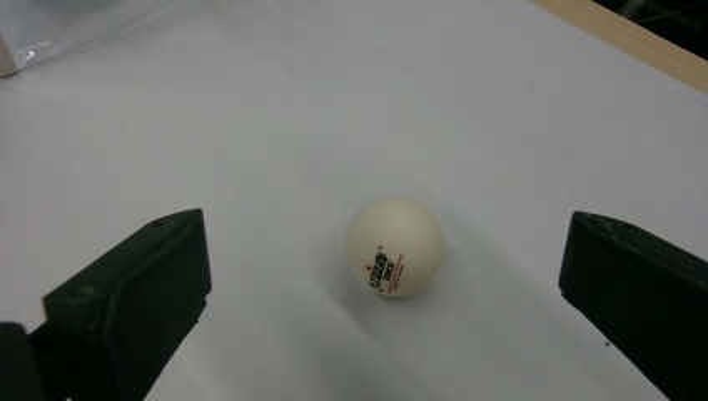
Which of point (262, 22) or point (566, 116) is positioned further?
point (262, 22)

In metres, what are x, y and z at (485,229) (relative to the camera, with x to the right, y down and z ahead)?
(0.064, 0.014, 0.176)

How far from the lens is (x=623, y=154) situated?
0.690 ft

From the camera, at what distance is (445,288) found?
0.159m

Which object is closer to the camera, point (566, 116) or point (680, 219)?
point (680, 219)

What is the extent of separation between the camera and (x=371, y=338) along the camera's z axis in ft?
0.476

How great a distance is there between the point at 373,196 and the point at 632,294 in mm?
120

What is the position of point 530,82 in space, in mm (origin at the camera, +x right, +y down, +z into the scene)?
(116, -77, 236)

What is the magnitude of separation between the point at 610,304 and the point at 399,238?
2.59 inches

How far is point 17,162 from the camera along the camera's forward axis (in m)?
0.173

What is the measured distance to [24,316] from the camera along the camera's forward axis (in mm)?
135

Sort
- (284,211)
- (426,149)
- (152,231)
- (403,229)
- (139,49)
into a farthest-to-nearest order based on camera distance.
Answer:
(139,49)
(426,149)
(284,211)
(403,229)
(152,231)

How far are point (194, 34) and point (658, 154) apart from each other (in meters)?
0.295

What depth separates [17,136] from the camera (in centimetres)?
18.1

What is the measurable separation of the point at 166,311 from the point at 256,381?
0.079 meters

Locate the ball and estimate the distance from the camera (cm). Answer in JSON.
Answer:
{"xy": [394, 246], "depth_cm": 12.9}

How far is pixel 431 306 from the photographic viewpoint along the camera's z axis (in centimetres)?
15.4

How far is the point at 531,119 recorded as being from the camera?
219mm
